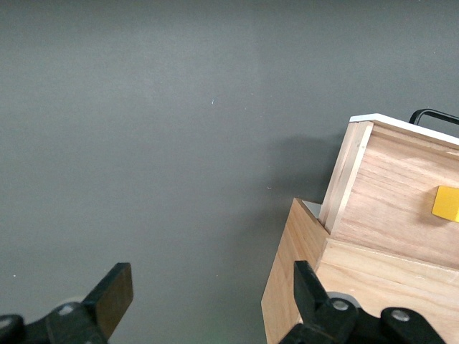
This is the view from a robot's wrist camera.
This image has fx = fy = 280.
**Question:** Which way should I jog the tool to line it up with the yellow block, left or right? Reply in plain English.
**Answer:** With the gripper as reference, the yellow block sits to the right.

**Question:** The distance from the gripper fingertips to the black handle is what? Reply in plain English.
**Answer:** From the end effector fingertips to the black handle it is 0.411 meters.

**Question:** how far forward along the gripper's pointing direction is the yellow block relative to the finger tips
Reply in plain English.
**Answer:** Along the gripper's pointing direction, the yellow block lies ahead of the fingertips by 0.260 meters.

